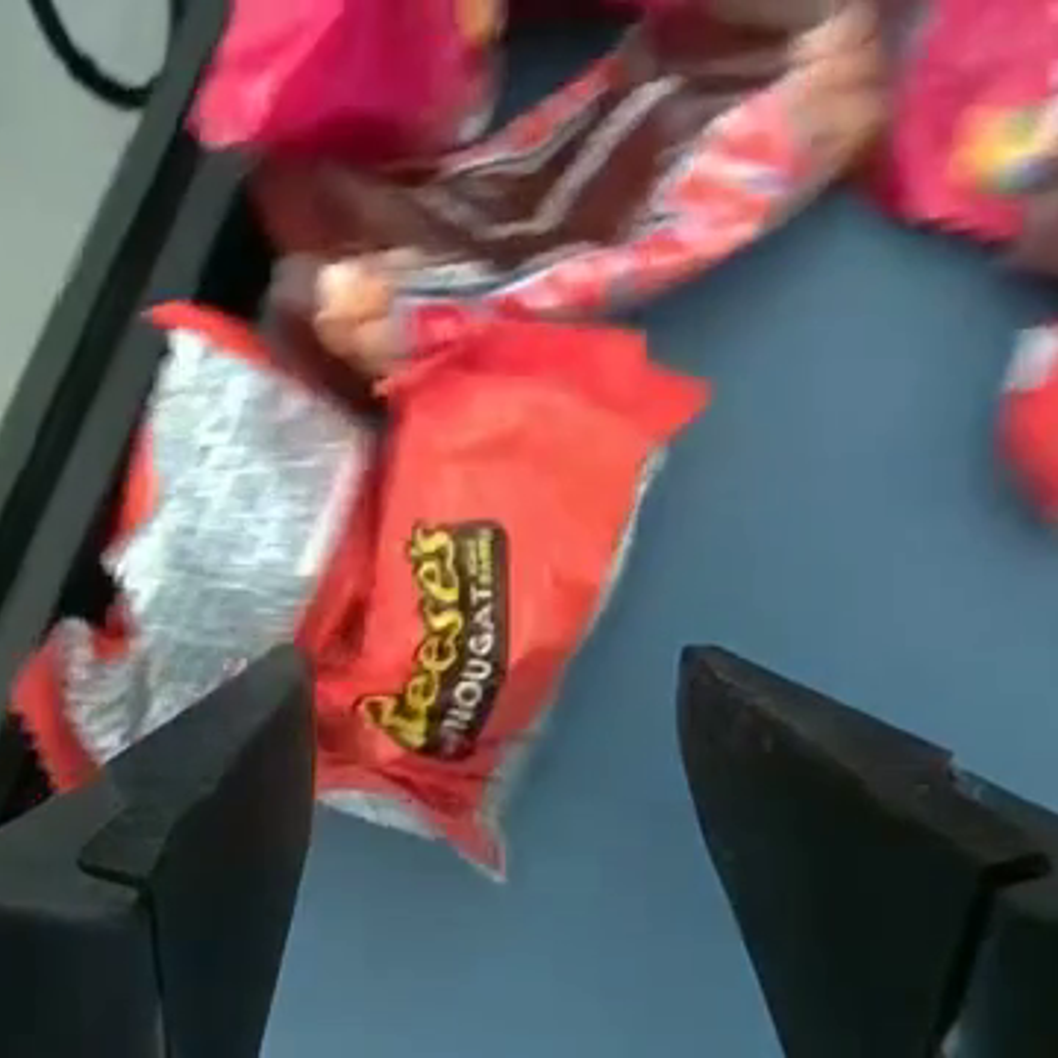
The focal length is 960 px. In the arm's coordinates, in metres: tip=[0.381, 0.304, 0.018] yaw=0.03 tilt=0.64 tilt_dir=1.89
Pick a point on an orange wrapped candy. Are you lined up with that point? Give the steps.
Orange wrapped candy: at (456, 601)
Spot straight below the gripper: (506, 704)
Error right in the picture ≈ -0.006 m
Error up in the picture ≈ 0.012 m
Picture right, in the arm's axes = (cos(yaw), sin(yaw)) = (cos(0.03), sin(0.03)) = (1.000, 0.030)
Picture up, in the arm's axes = (-sin(yaw), cos(yaw)) = (-0.030, 1.000)
Move = error right × picture right + error up × picture up = -0.006 × (1.000, 0.030) + 0.012 × (-0.030, 1.000) = (-0.006, 0.012) m
New position = tip + move = (0.381, 0.304) + (-0.006, 0.012) = (0.375, 0.316) m
Length of the move = √((-0.006)² + 0.012²) = 0.013 m
Lined up (within 0.02 m)? 0.013 < 0.02, so yes
